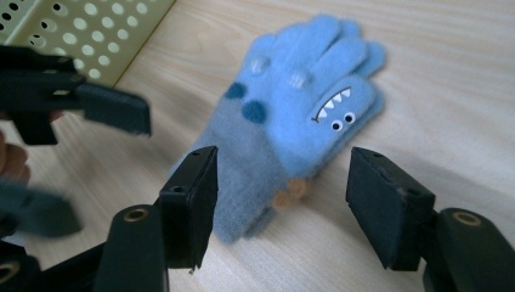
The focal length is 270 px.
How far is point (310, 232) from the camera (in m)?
0.135
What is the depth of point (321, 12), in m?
0.177
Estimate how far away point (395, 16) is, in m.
0.152
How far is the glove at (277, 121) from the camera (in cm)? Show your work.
Real size ≈ 7.4 cm
Endpoints: (234, 82), (325, 165)
Size in the image = √((325 - 234)² + (165 - 82)²) = 123 px
Distance from the camera = focal length × real size / size in the image = 270 × 7.4 / 123 = 16.2 cm
